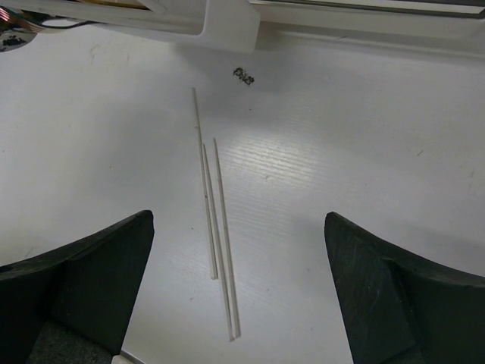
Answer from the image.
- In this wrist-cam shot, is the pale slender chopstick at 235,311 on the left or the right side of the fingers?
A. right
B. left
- B.
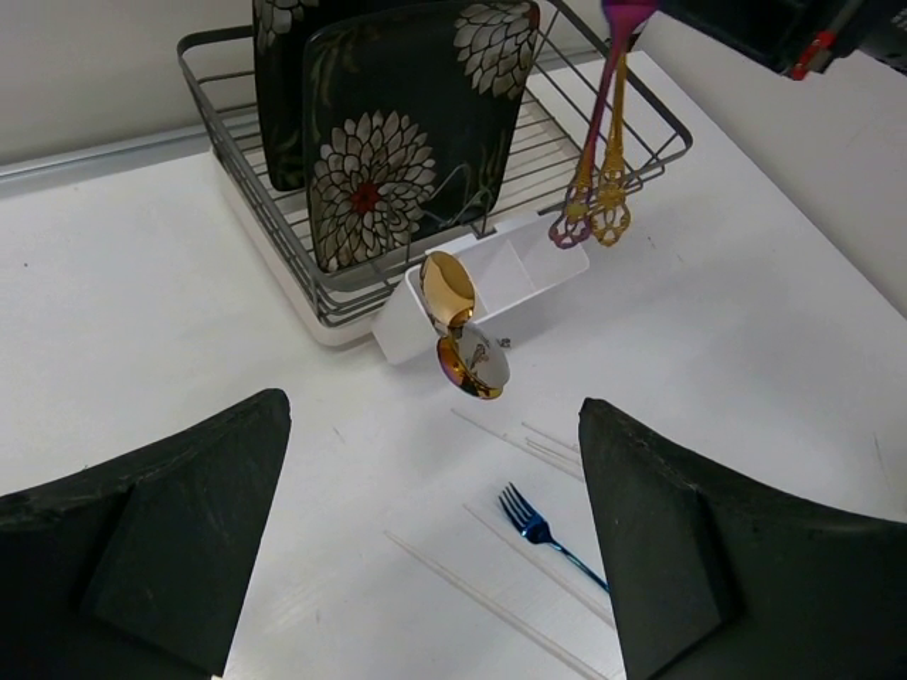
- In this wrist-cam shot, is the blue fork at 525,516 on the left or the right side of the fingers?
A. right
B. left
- A.
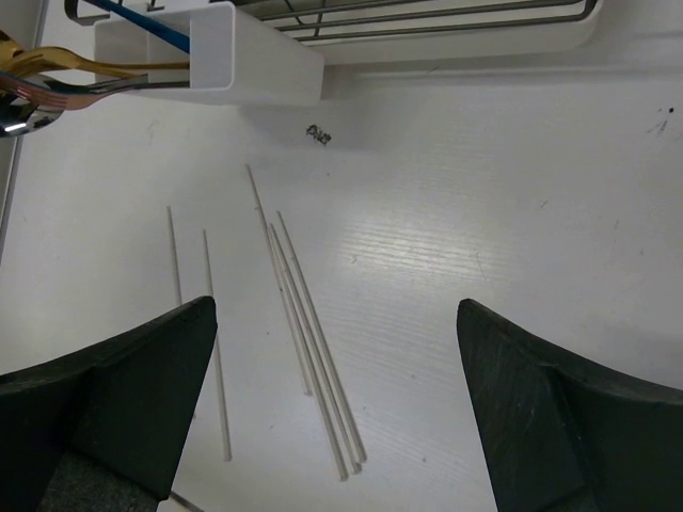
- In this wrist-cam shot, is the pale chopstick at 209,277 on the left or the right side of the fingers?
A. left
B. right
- A.
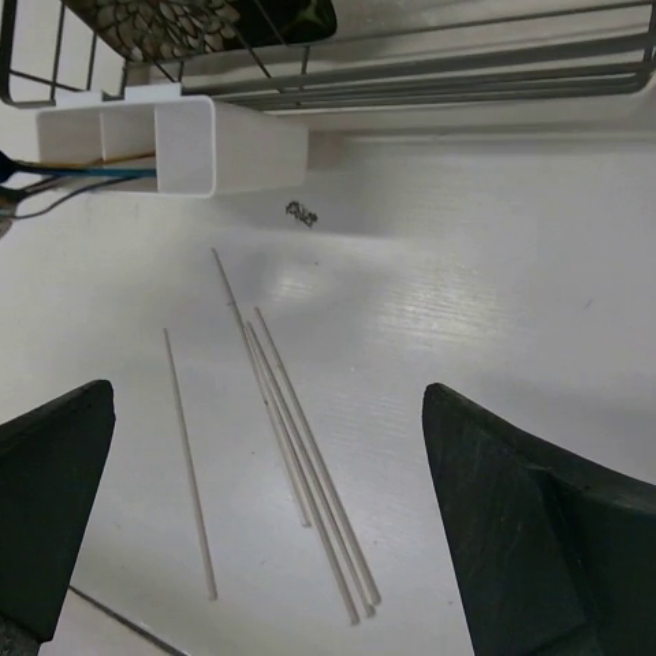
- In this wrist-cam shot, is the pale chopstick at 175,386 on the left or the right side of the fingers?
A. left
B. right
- A.
